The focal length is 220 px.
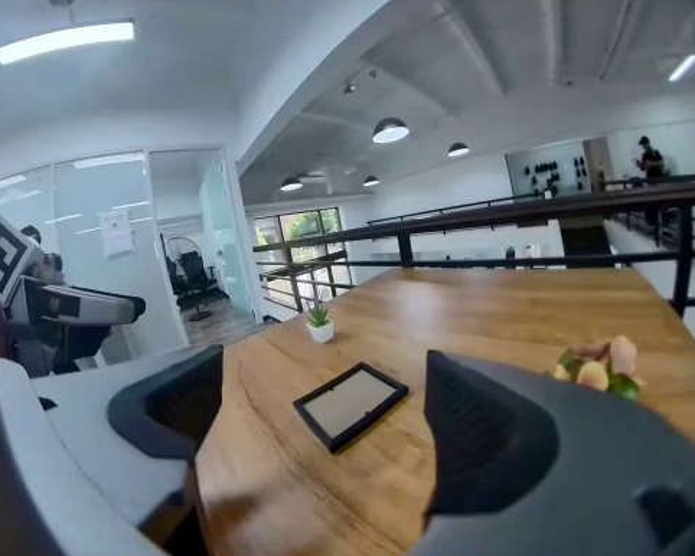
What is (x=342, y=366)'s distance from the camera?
1.431 ft

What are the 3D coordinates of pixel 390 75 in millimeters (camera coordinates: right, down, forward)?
(824, -3272, 2685)

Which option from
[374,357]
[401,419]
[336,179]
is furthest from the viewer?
[336,179]

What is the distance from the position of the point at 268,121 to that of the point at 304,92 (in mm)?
505

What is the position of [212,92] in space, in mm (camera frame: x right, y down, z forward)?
(-1681, -2354, 1844)

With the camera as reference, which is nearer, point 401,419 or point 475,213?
point 401,419

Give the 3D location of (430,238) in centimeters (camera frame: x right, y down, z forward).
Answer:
(241.6, -110.1, 613.2)

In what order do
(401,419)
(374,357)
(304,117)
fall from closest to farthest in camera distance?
1. (401,419)
2. (374,357)
3. (304,117)

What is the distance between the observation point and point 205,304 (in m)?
3.780

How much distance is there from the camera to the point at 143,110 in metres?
1.332

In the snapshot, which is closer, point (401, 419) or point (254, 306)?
point (401, 419)

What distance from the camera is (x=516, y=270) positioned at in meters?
0.706

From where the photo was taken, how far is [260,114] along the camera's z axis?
1697 millimetres

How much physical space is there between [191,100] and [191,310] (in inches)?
138.01

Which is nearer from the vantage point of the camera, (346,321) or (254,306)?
(346,321)

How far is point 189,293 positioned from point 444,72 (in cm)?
635.5

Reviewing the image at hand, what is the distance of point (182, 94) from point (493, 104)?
6014mm

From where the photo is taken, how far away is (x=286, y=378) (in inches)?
16.52

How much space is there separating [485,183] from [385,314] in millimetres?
5961

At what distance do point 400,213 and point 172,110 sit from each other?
6.302 m

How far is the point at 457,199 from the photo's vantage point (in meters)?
5.444

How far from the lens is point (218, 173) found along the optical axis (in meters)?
2.289

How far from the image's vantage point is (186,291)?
3529 mm
